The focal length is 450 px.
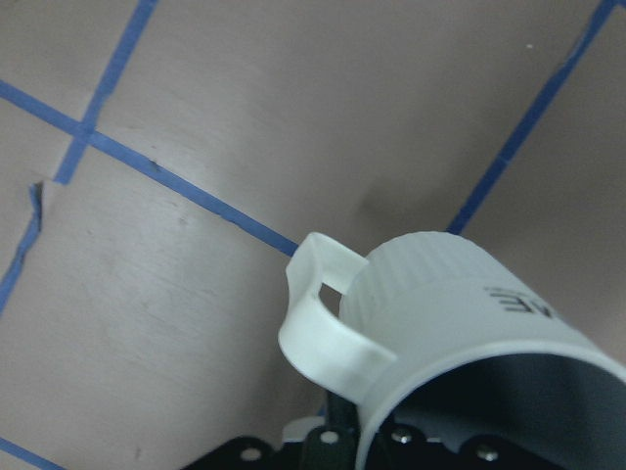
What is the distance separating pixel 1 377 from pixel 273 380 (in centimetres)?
19.5

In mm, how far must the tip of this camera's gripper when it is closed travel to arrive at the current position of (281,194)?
168

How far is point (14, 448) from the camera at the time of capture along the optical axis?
1.108ft

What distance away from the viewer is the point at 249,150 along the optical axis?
294 mm

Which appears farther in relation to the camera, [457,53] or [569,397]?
[457,53]

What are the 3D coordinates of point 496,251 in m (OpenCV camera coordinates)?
(0.125, 0.010, 0.313)

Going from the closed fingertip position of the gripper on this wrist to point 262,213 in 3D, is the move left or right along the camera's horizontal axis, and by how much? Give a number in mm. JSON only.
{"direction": "left", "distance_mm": 48}

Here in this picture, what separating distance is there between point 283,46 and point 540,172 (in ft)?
0.613

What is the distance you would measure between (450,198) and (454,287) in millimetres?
178

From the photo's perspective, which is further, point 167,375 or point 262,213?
point 167,375

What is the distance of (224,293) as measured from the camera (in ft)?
1.032

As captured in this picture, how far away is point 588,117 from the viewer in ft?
0.966

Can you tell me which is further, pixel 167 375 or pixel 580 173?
pixel 167 375

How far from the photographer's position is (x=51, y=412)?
1.089 feet

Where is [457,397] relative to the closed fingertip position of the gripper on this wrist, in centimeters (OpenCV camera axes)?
(4.9, 1.2, 3.5)

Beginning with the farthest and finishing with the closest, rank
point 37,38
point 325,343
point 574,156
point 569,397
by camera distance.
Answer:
point 574,156 → point 37,38 → point 569,397 → point 325,343

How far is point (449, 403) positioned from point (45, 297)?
0.272 metres

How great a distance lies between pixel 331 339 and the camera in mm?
122

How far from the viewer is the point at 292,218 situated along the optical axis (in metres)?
0.305

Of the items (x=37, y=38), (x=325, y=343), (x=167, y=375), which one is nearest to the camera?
(x=325, y=343)

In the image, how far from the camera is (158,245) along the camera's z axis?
1.005ft

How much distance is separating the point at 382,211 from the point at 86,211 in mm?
197

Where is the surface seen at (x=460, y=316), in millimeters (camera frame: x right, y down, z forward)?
(39, 22, 122)

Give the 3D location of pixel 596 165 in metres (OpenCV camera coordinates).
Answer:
(0.187, -0.047, 0.302)

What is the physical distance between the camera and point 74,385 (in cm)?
32.7

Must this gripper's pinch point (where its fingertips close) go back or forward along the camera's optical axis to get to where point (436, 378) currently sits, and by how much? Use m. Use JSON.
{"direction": "forward", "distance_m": 0.044}

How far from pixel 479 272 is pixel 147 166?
0.742ft
